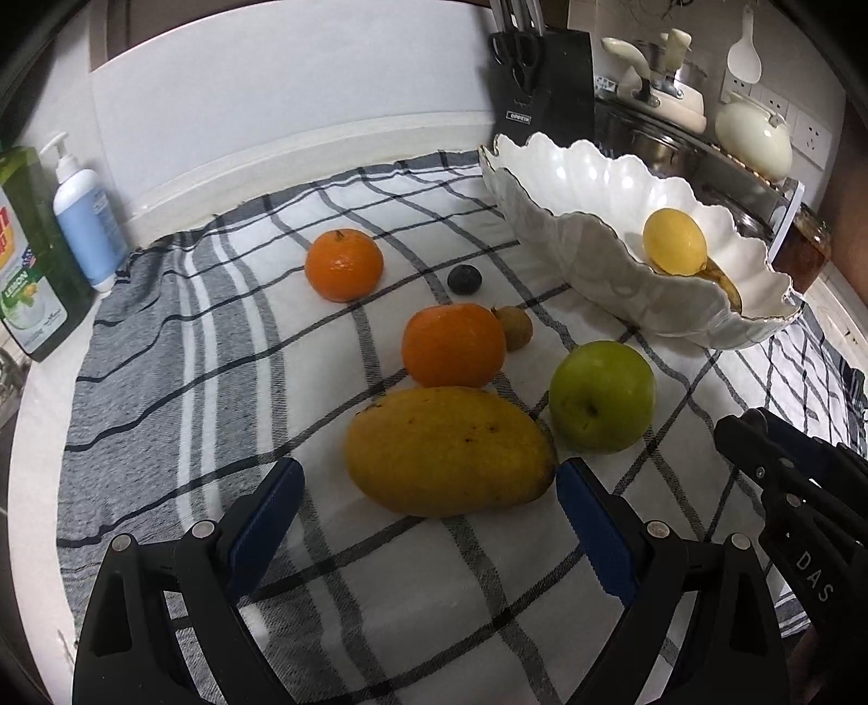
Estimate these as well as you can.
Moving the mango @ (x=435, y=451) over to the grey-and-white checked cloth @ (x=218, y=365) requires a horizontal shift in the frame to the left.
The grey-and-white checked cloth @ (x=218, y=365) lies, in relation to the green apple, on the left side of it in the image.
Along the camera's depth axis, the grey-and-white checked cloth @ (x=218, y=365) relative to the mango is farther.
